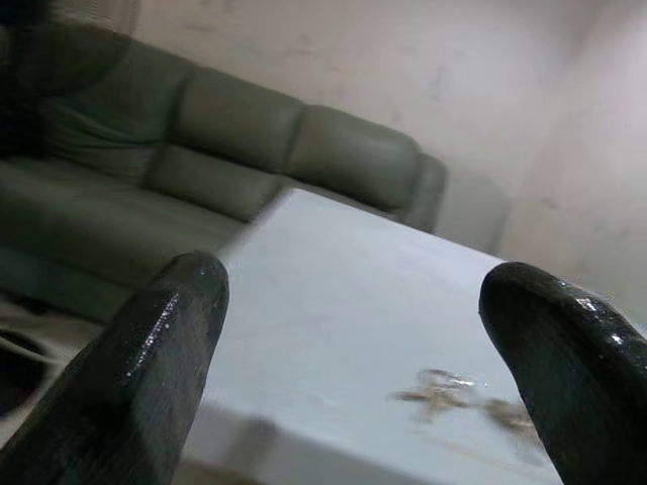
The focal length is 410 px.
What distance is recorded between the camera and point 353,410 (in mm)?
254

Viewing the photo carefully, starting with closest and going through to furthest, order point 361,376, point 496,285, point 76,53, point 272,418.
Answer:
point 496,285 < point 272,418 < point 361,376 < point 76,53

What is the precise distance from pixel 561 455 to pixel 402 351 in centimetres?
29.2

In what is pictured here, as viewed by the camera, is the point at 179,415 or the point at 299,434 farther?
the point at 299,434

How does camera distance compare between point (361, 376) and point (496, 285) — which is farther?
point (361, 376)

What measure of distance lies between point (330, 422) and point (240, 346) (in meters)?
0.080

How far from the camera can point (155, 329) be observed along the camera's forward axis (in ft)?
0.212

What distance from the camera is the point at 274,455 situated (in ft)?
0.782

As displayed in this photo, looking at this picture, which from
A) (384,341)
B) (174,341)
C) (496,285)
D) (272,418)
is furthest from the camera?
(384,341)

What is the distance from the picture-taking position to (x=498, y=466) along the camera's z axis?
256 mm

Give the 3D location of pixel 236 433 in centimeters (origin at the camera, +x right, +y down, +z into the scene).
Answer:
(-5.3, 11.0, 23.5)

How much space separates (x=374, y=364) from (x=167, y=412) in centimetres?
26.8

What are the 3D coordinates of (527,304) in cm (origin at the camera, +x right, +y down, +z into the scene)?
(4.1, 1.3, 8.4)

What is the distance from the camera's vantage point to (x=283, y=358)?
283 millimetres

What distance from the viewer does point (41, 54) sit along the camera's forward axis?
31.87 inches

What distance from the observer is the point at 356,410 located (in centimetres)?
25.6

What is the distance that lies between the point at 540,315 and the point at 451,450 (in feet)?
0.690

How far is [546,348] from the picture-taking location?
0.076 m

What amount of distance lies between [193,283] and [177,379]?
1.9 cm

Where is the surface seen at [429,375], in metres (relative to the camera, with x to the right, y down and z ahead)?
(0.080, 0.107, 0.330)

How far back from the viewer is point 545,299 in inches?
3.13
